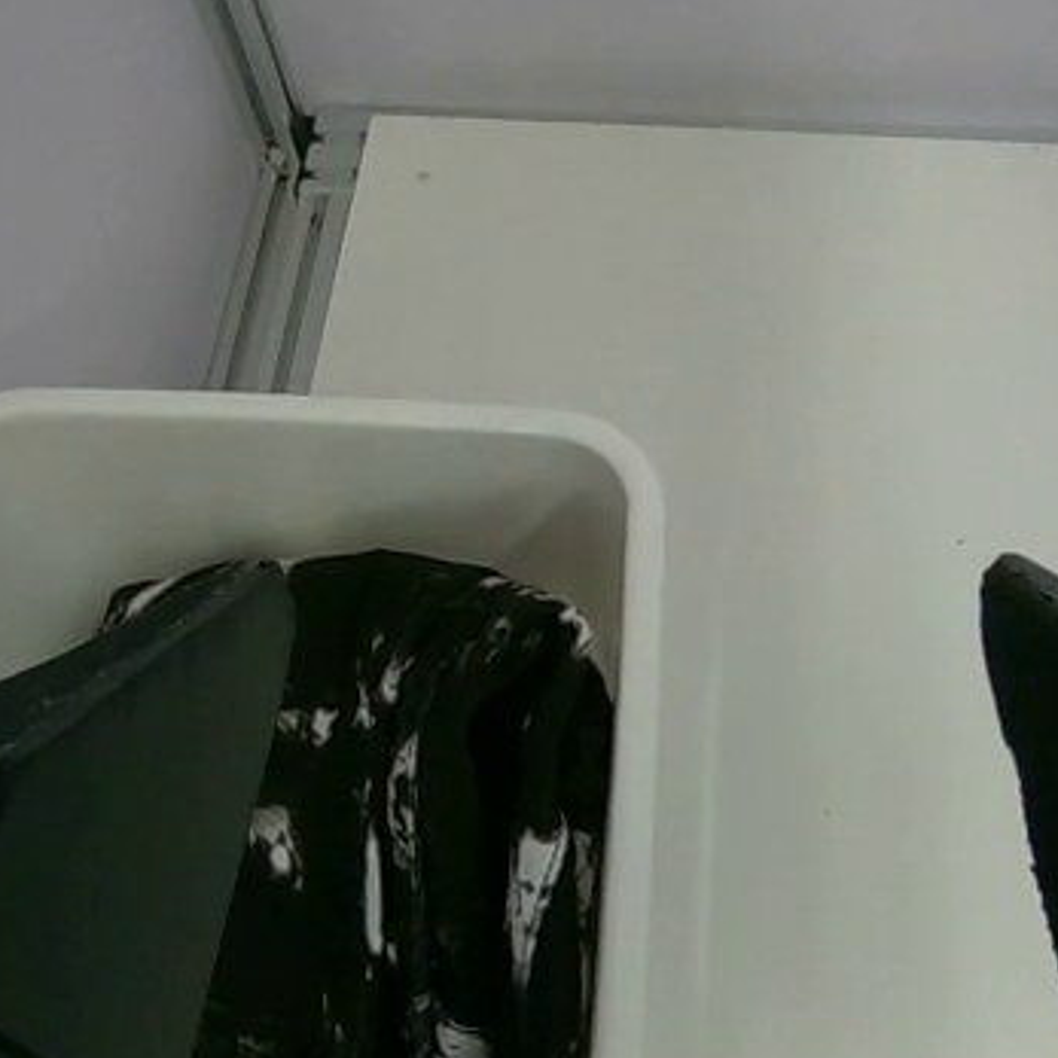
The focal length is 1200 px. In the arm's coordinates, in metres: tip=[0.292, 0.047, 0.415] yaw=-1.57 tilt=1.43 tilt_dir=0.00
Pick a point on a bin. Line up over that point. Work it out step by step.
Bin: pixel (239, 437)
Spot straight below the gripper: (640, 925)
Offset right in the image ≈ -0.149 m
Offset up in the image ≈ 0.171 m
Image right, in the arm's axes = (cos(yaw), sin(yaw)) = (cos(-1.57), sin(-1.57)) = (0.001, -1.000)
Image up, in the arm's axes = (-sin(yaw), cos(yaw)) = (1.000, 0.001)
Move = offset right * image right + offset up * image up = -0.149 * (0.001, -1.000) + 0.171 * (1.000, 0.001) = (0.171, 0.149) m
Target = tip + move = (0.292, 0.047) + (0.171, 0.149) = (0.463, 0.196) m
Length of the move = sqrt(0.171^2 + 0.149^2) = 0.227 m
Lined up already (within 0.02 m)? 0.227 >= 0.02, so no
